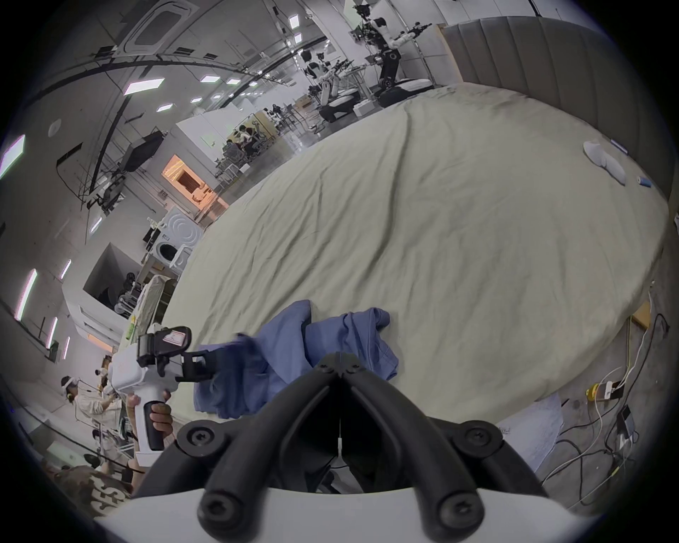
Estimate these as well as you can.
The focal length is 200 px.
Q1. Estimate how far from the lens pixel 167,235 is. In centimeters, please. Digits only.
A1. 202.3

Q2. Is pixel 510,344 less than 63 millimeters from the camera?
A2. No.

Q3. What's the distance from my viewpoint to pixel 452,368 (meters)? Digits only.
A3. 0.167

